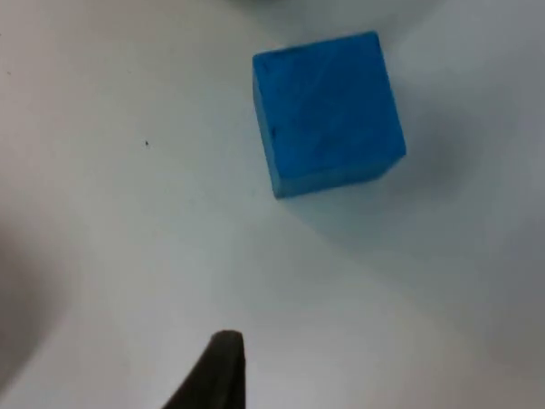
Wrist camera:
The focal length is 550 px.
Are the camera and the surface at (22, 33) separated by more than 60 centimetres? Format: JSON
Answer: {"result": false}
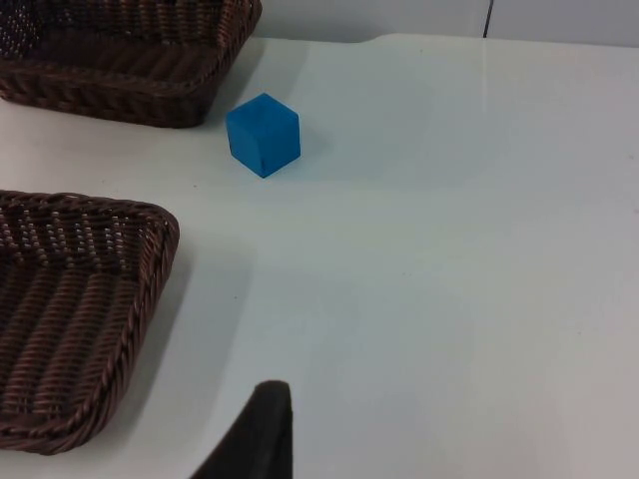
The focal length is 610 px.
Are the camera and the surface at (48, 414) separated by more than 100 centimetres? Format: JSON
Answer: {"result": false}
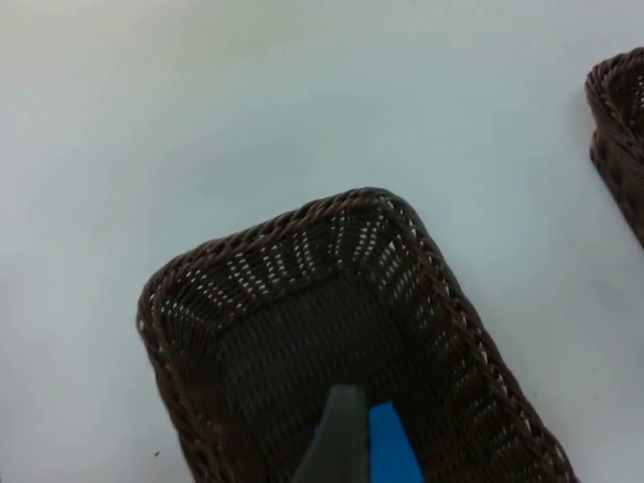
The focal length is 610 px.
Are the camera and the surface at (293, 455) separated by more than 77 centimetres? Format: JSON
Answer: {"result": false}
